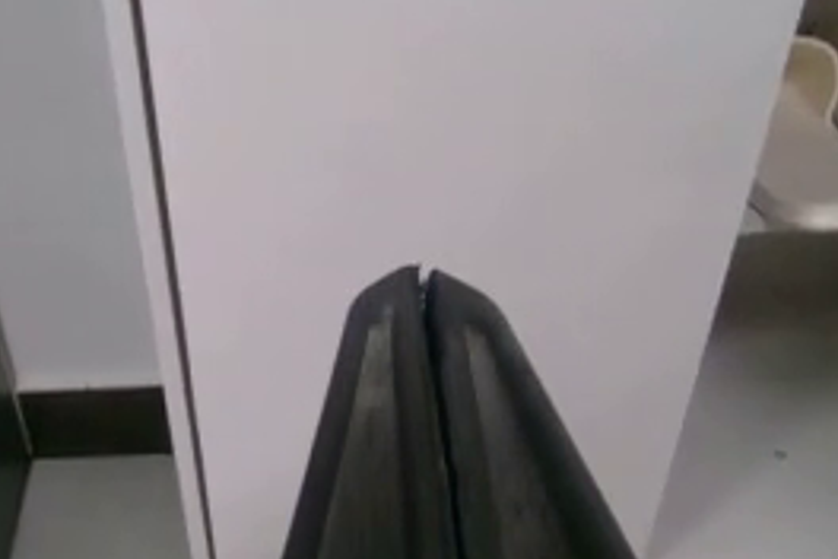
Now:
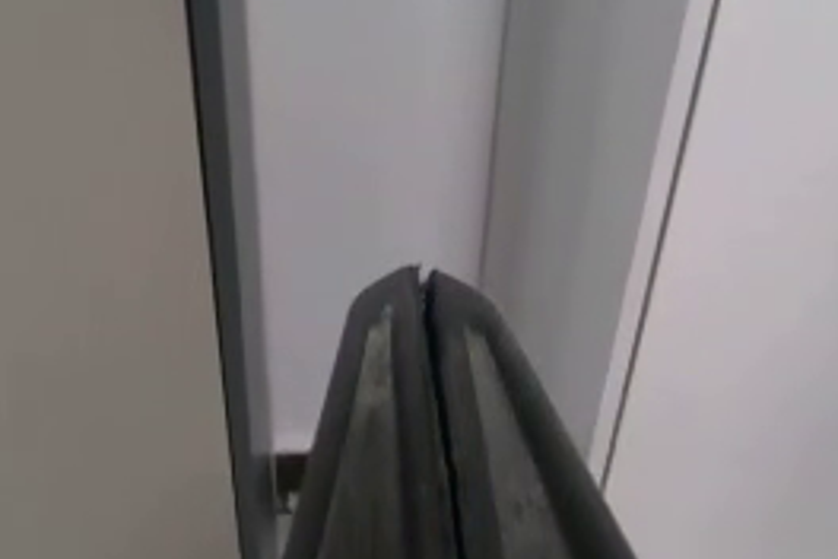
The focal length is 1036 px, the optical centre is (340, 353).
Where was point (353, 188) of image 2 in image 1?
[32, 94]
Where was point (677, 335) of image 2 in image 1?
[206, 199]
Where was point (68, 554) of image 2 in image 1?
out of view
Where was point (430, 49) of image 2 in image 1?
out of view
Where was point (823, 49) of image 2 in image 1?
out of view
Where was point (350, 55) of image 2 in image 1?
out of view
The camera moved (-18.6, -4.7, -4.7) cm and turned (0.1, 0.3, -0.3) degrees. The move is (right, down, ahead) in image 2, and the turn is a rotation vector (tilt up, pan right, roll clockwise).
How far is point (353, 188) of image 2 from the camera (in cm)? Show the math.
Same point in image 1: (32, 94)
Lens distortion: small
Without the rotation = (32, 94) rotated by (-0.1, -0.3, 0.3) degrees = (28, 94)
Disparity in x = 28 − 353 = -325 px
Pixels from centre = 28 − 340 = -312 px
Depth = (focal length × move right − pixels from centre × move ahead) / disparity = (1036 × (-18.6) − (-312) × (-4.7)) / (-325) = (-19269.6 − 1466.4) / (-325) = -20736 / (-325) = 63.8 cm
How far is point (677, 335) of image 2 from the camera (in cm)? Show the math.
Same point in image 1: (206, 199)
Lens distortion: small
Without the rotation = (206, 199) rotated by (-0.1, -0.3, 0.3) degrees = (201, 200)
Disparity in x = 201 − 677 = -476 px
Pixels from centre = 201 − 340 = -139 px
Depth = (focal length × move right − pixels from centre × move ahead) / disparity = (1036 × (-18.6) − (-139) × (-4.7)) / (-476) = (-19269.6 − 653.3) / (-476) = -19922.9 / (-476) = 41.9 cm
